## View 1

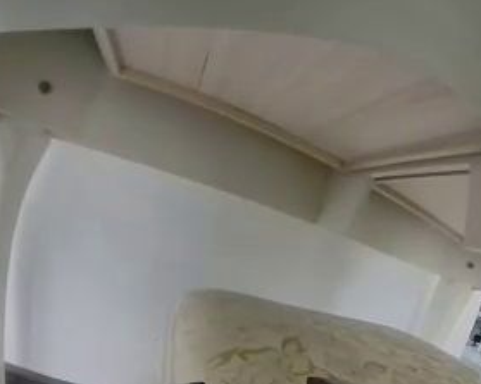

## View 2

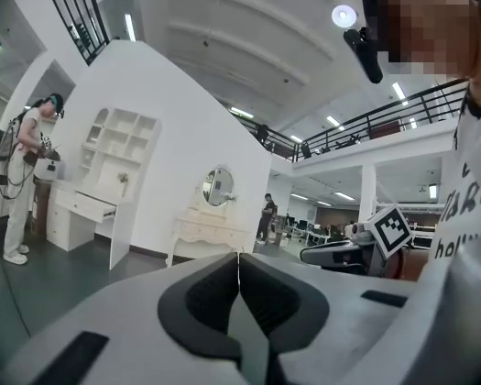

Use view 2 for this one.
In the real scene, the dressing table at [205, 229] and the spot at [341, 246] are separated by 153.9cm, point to point.
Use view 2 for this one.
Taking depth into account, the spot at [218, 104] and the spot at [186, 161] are 114.9cm apart.
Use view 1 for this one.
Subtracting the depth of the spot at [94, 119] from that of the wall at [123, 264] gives 11.5cm.
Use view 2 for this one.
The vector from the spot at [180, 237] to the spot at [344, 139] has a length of 469.3cm.
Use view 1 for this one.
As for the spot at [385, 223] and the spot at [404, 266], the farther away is the spot at [404, 266].
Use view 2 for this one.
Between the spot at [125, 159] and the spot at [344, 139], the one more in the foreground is the spot at [125, 159].
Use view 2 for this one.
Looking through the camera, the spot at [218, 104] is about 211.3cm away.
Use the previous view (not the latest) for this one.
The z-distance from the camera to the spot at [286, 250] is 50.0cm.
